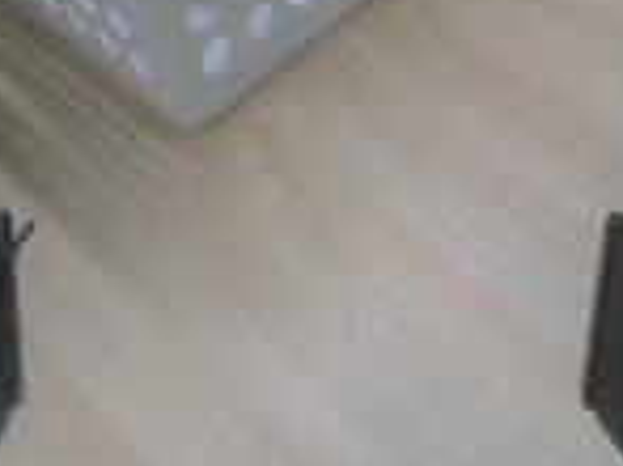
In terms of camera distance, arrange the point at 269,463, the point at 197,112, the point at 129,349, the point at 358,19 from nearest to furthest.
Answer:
the point at 269,463 < the point at 129,349 < the point at 197,112 < the point at 358,19

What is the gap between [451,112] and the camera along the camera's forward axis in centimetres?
23.8

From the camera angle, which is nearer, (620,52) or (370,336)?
(370,336)

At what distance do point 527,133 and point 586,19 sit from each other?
0.137 feet

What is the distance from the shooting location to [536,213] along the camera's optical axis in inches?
8.52

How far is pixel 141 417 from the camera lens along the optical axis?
20.2cm

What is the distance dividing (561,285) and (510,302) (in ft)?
0.037

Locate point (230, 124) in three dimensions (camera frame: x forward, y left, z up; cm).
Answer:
(24.8, 2.2, 2.9)

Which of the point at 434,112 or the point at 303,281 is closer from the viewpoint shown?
the point at 303,281

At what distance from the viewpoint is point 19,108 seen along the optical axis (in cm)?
26.6

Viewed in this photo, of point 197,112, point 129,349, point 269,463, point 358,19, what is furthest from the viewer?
point 358,19

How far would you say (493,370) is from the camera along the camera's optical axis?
19.6 cm

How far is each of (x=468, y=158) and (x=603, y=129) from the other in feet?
0.107

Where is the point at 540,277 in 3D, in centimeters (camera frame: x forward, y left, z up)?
(20.7, -4.9, -1.0)

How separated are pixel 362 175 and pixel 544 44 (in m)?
0.061

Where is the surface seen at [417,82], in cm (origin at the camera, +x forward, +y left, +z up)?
(24.5, -2.7, 4.0)

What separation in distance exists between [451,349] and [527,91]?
0.247 ft

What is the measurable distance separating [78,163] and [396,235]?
9.1 centimetres

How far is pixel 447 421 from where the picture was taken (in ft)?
0.628

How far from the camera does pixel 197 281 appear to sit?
0.220 m

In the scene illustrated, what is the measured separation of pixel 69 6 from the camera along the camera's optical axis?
0.243 meters

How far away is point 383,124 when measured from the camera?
23.9 centimetres

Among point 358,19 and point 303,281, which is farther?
point 358,19
